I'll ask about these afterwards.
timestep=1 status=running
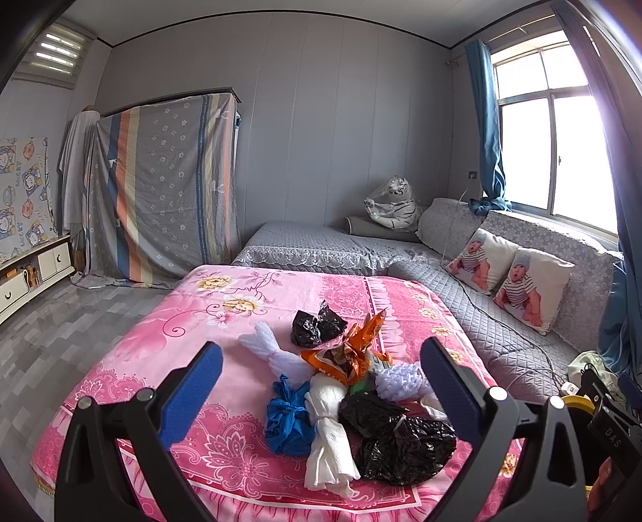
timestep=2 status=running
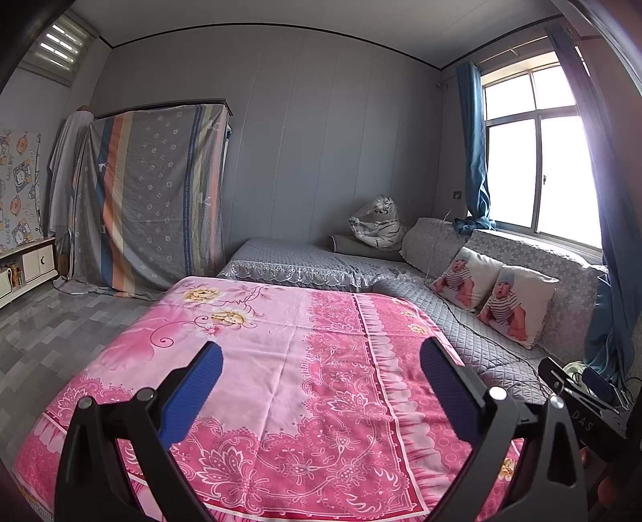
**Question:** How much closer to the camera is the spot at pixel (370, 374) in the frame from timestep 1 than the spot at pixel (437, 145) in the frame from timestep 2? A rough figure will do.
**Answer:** 7 ft

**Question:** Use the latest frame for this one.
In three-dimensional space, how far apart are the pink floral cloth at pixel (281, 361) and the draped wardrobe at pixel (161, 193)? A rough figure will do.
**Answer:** 6 ft

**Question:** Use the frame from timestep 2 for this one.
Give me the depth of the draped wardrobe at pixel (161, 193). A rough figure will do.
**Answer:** 5 ft

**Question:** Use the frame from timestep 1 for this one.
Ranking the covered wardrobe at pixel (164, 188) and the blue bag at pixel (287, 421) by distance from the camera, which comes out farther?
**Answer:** the covered wardrobe

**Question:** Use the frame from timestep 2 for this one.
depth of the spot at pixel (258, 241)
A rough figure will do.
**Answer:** 7 ft

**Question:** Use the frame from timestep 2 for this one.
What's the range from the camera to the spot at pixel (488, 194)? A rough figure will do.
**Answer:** 6 ft

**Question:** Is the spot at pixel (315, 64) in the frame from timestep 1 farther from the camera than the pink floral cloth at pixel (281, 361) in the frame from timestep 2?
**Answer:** yep

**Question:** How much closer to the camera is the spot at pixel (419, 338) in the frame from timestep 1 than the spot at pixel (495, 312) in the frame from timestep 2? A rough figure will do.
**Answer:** 2 ft

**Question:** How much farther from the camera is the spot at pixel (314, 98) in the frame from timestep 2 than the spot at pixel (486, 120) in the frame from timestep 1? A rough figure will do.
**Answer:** 2 ft

